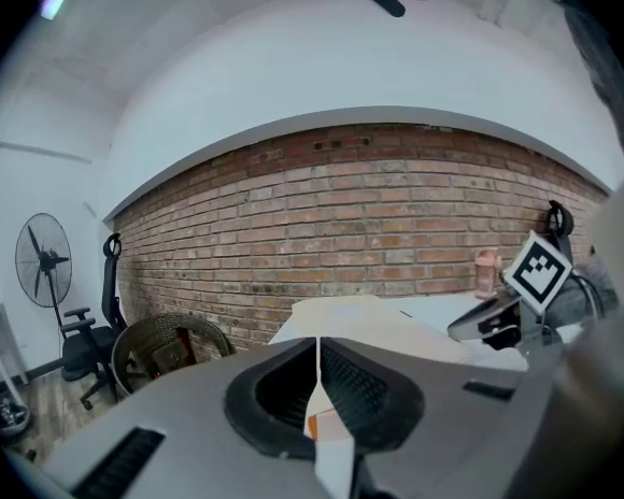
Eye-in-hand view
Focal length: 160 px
Point <360, 194> is it farther from camera than point <178, 324>?
[A] Yes [B] No
B
Find the real distance, not the image one, between point <376, 148> and the brick wall at <345, 215>.
[A] 15.2 cm [B] 7.7 cm [C] 30.0 cm
C
What distance is the brick wall at <345, 215> from the camera at?
[A] 12.4 cm [B] 59.6 cm [C] 27.2 cm
B
Quick check: how far is point <232, 141> from point <178, 324>?
[A] 58.8 cm [B] 36.6 cm [C] 94.3 cm [D] 22.8 cm
C
Kindly provide the distance between point <223, 196> and point <303, 261>.
[A] 51.6 cm [B] 35.3 cm [C] 24.2 cm [D] 16.5 cm
A
how far is it point <360, 194> to point <274, 236>
[A] 38.1 cm [B] 25.0 cm [C] 16.4 cm
A
